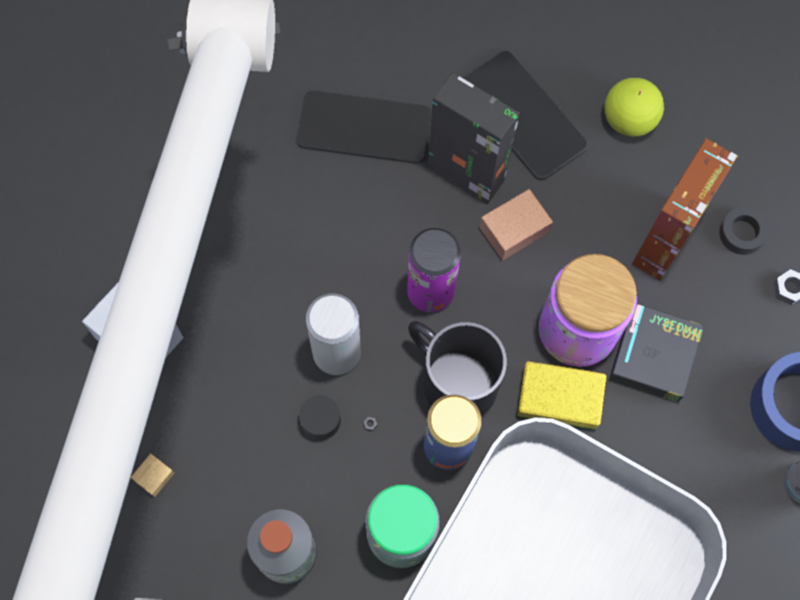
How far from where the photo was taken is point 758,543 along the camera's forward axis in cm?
134.7

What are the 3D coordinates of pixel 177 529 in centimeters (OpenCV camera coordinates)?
(-23.6, 24.4, 134.5)

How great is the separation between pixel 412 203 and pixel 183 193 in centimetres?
60.2

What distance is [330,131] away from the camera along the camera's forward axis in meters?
1.48

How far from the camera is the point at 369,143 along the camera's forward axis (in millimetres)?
1477

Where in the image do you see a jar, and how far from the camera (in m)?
(402, 526), 1.241 m

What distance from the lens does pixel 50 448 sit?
53.96 inches

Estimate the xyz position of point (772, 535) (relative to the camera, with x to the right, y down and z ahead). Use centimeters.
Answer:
(39.7, 25.1, 134.9)

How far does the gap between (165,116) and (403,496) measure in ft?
1.81

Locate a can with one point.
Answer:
(451, 431)

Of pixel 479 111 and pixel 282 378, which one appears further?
pixel 282 378

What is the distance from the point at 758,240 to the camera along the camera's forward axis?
1.43 m

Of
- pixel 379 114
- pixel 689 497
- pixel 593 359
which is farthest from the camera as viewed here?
pixel 379 114

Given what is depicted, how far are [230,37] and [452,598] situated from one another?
25.41 inches

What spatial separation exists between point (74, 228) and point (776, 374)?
31.38 inches

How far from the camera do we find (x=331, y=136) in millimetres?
1479

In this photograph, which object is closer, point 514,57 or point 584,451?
point 584,451

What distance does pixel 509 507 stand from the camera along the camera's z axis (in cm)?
135.3

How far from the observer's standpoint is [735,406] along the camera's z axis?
1.39m
